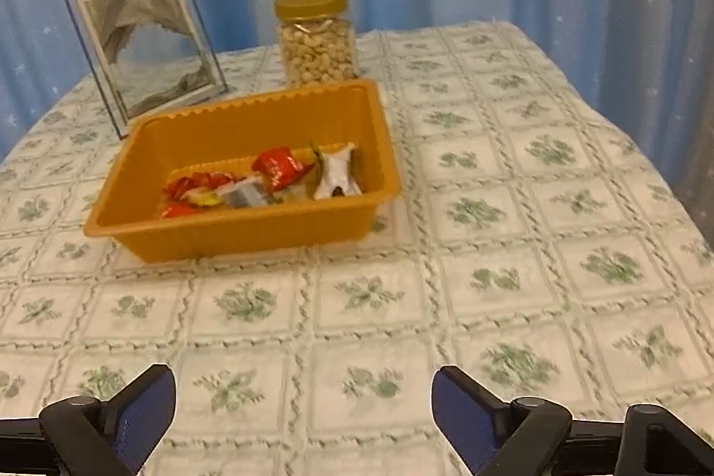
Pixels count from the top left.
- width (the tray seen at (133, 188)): 275 mm
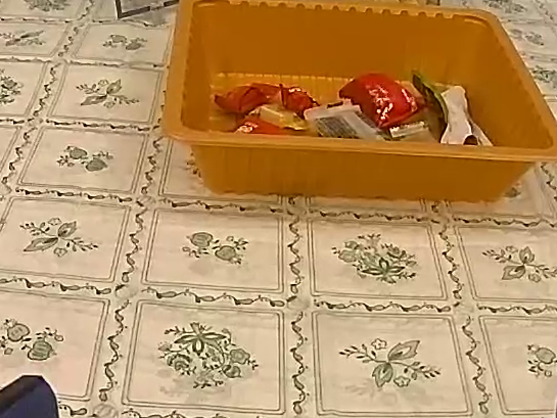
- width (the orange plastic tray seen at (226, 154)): 274 mm
